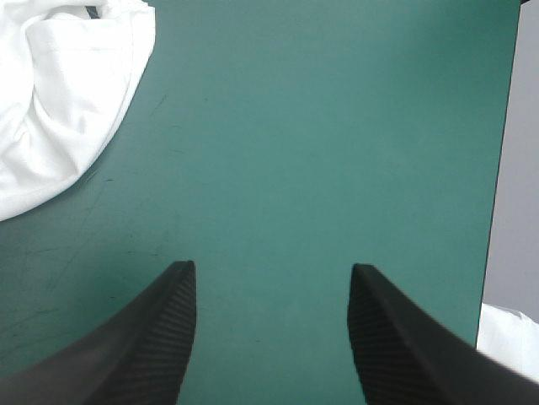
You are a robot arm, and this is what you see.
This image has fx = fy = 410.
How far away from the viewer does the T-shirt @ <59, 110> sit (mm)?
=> 327 mm
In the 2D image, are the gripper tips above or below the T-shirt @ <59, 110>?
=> below
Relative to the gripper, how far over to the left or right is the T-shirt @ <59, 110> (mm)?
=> left 165 mm
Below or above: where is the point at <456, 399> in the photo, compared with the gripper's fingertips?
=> below
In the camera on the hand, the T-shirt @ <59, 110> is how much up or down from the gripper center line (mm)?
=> up 10 mm
